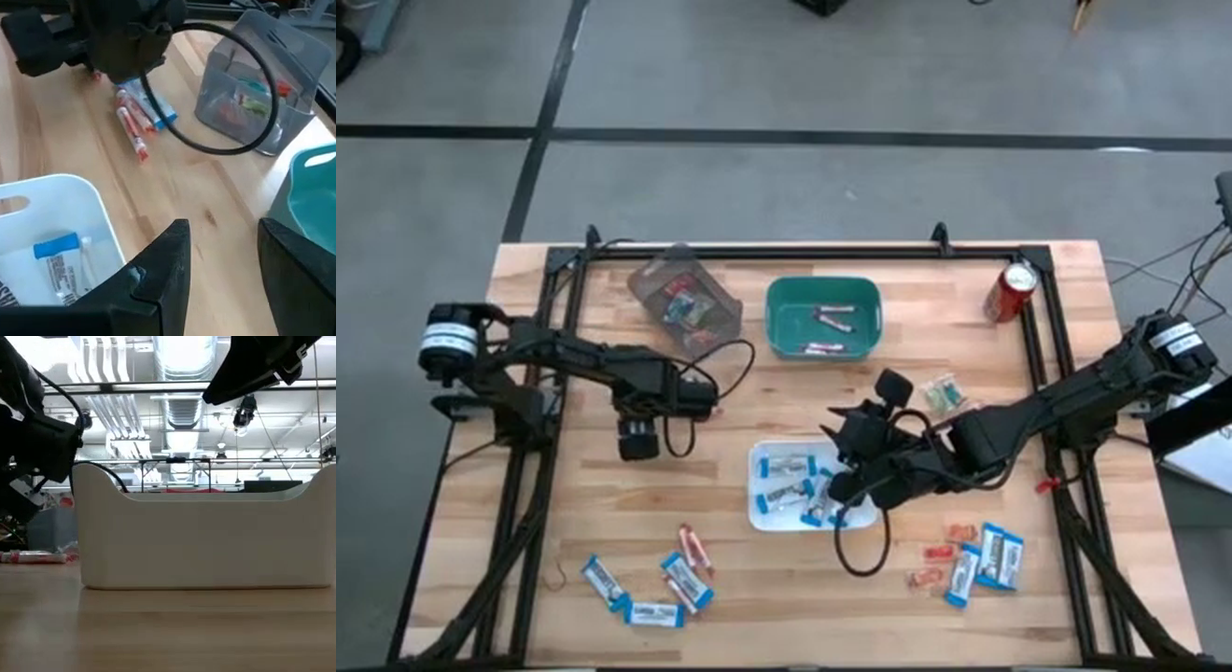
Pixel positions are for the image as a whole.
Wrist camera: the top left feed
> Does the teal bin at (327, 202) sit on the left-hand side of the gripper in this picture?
no
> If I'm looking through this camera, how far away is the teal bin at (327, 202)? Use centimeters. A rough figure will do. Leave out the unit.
40
